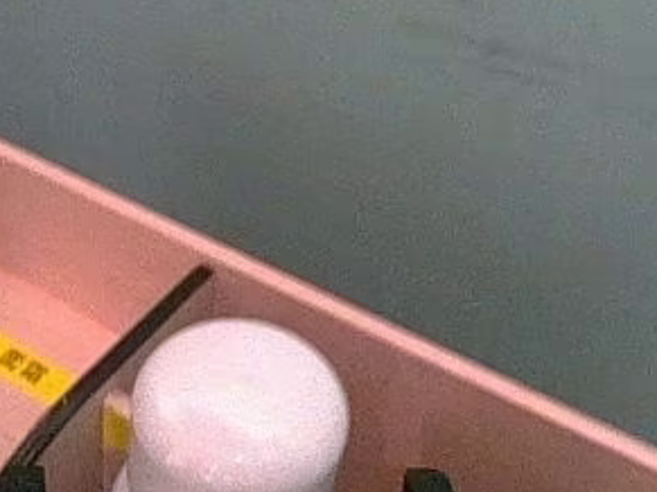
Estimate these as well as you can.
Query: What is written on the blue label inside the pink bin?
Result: The label is yellow, not blue
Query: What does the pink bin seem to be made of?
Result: Plastic, by the look of it
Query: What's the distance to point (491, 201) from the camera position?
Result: approximately 35.3 cm
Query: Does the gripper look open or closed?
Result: It looks open
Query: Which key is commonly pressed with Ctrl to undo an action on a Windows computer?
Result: The Z key
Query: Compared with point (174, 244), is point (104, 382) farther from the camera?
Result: no
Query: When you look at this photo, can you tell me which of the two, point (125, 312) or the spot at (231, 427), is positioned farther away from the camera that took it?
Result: point (125, 312)
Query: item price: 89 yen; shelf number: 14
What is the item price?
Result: 89 yen
